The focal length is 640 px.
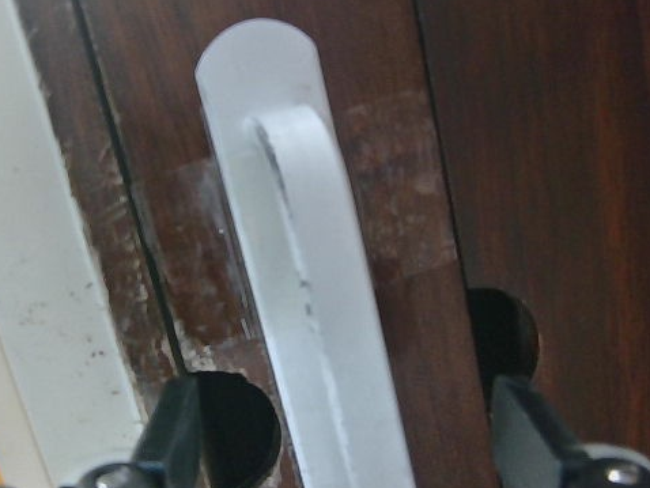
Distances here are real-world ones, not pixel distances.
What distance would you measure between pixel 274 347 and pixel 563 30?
114 mm

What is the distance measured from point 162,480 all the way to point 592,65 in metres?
0.15

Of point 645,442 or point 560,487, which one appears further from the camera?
point 645,442

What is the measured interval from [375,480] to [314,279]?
0.05 metres

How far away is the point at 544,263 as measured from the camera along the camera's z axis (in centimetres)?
18.4

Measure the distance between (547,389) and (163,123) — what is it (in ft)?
0.44

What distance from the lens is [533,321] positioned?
187 millimetres

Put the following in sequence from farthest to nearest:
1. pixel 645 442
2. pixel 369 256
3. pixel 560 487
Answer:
pixel 645 442 → pixel 369 256 → pixel 560 487

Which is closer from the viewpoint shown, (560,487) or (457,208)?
(560,487)

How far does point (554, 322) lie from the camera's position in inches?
7.42

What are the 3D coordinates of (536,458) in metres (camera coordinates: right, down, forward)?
(0.039, 0.040, 0.120)

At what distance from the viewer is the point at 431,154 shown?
17.0 cm

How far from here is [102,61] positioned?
146 mm

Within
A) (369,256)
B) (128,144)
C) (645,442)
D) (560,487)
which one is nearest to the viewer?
(560,487)

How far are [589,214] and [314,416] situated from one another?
0.10 metres

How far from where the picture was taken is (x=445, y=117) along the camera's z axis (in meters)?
0.17

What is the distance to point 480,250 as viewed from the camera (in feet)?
0.59

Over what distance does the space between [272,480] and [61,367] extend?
0.06 metres

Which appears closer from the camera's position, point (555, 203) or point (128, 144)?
point (128, 144)

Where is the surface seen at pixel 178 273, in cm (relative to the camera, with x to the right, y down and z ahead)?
(-3.7, 0.8, 15.9)

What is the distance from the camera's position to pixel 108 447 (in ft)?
0.55

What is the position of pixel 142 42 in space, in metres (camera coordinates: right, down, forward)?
(-0.043, -0.047, 0.147)

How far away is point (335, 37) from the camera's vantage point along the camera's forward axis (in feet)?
0.52
